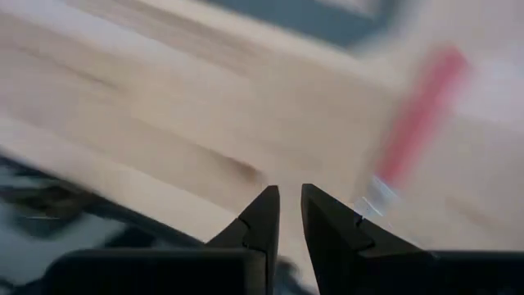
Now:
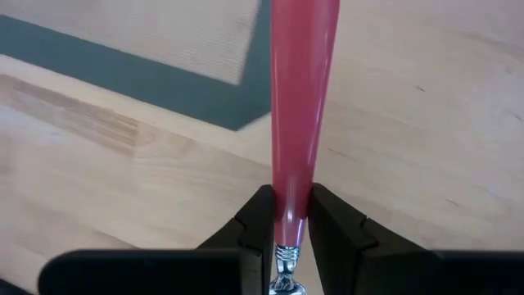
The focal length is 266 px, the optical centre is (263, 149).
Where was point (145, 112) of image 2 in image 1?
[270, 33]
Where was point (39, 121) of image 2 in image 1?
[161, 42]
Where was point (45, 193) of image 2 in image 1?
[156, 113]
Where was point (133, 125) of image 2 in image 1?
[256, 46]
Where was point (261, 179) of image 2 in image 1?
[374, 98]
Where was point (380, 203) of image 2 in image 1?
[483, 120]
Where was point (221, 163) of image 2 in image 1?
[337, 82]
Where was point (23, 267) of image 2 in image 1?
[125, 184]
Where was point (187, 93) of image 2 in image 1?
[315, 15]
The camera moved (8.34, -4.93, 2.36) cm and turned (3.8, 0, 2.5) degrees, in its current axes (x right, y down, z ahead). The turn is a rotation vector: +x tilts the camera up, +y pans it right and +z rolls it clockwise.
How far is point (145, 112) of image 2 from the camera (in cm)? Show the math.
Same point in image 1: (270, 33)
Lens distortion: small
With the camera's turn undone = (270, 33) rotated by (-3.8, 0, -2.5) degrees = (265, 53)
Shift in x = 265 − 145 = 120 px
Pixels from centre = 265 − 263 = 2 px
Depth = (focal length × move right − pixels from centre × move ahead) ÷ shift = (266 × 8.34 − 2 × 2.36) ÷ 120 = (2218.44 − 4.72) ÷ 120 = 2213.72 ÷ 120 = 18.4 cm
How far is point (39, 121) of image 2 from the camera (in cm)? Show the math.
Same point in image 1: (161, 42)
Lens distortion: small
With the camera's turn undone = (161, 42) rotated by (-3.8, 0, -2.5) degrees = (159, 66)
Shift in x = 159 − 39 = 120 px
Pixels from centre = 159 − 263 = -104 px
Depth = (focal length × move right − pixels from centre × move ahead) ÷ shift = (266 × 8.34 − (-104) × 2.36) ÷ 120 = (2218.44 − (-245.44)) ÷ 120 = 2463.88 ÷ 120 = 20.5 cm
